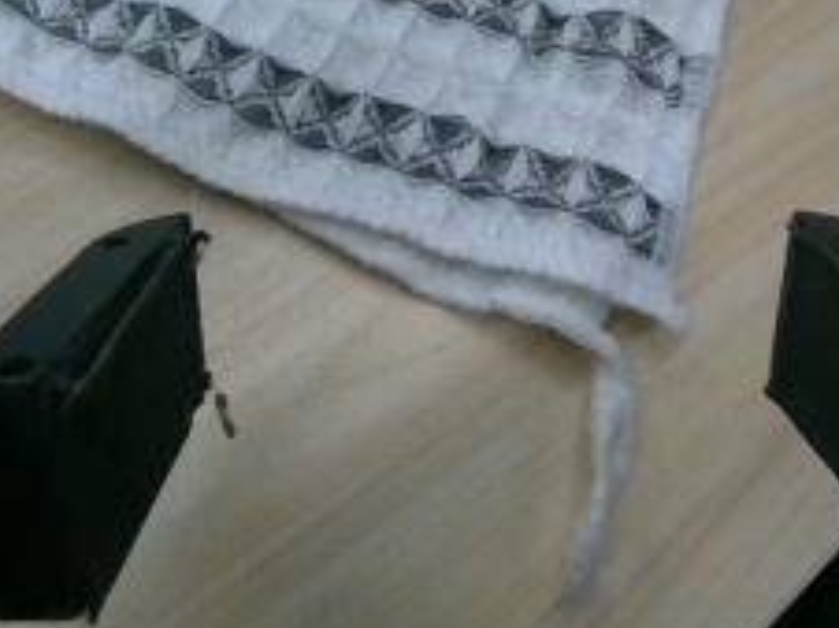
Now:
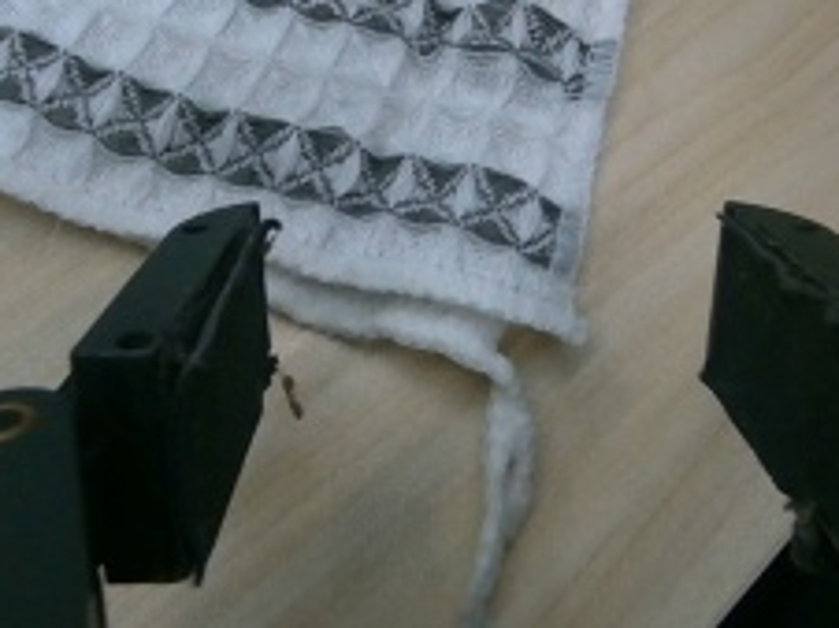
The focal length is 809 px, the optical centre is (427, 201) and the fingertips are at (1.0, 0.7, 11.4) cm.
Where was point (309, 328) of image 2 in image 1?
[425, 299]
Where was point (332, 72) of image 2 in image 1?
[453, 65]
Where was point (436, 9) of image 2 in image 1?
[546, 15]
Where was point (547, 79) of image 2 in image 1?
[651, 87]
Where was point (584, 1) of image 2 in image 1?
[683, 18]
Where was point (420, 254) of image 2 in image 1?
[536, 236]
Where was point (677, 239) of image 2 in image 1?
[762, 243]
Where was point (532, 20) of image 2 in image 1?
[638, 31]
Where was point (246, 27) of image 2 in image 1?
[373, 18]
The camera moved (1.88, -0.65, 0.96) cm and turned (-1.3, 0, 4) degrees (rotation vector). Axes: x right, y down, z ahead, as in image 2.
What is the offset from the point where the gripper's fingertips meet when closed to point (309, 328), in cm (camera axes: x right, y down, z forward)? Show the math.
In image 1: (425, 299)
Lens distortion: small
Without the rotation = (425, 299) rotated by (1.3, 0, -4) degrees = (431, 280)
Parallax in x = 431 - 309 = 122 px
Pixels from centre = 431 - 427 = 4 px
Depth = (focal length * move right - pixels from centre * move ahead) / parallax = (809 * 1.88 - 4 * 0.96) / 122 = (1520.92 - 3.84) / 122 = 1517.08 / 122 = 12.4 cm
Right of the camera = (x - centre x) * depth / focal length = (309 - 427) * 12.4 / 809 = -1.8 cm
Down from the camera = (y - centre y) * depth / focal length = (328 - 201) * 12.4 / 809 = 1.9 cm
Offset = (right, down, depth) - fingertips = (-1.8, 1.9, 12.4) - (1.0, 0.7, 11.4) = (-2.8, 1.2, 1.0) cm
If I closed now, would that point be between the fingertips? maybe
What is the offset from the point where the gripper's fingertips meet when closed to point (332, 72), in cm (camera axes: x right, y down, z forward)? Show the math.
In image 1: (453, 65)
Lens distortion: small
Without the rotation = (453, 65) rotated by (1.3, 0, -4) degrees = (443, 45)
Parallax in x = 443 - 332 = 111 px
Pixels from centre = 443 - 427 = 16 px
Depth = (focal length * move right - pixels from centre * move ahead) / parallax = (809 * 1.88 - 16 * 0.96) / 111 = (1520.92 - 15.36) / 111 = 1505.56 / 111 = 13.6 cm
Right of the camera = (x - centre x) * depth / focal length = (332 - 427) * 13.6 / 809 = -1.6 cm
Down from the camera = (y - centre y) * depth / focal length = (72 - 201) * 13.6 / 809 = -2.2 cm
Offset = (right, down, depth) - fingertips = (-1.6, -2.2, 13.6) - (1.0, 0.7, 11.4) = (-2.6, -2.9, 2.2) cm
If I closed now, would that point be between the fingertips? no
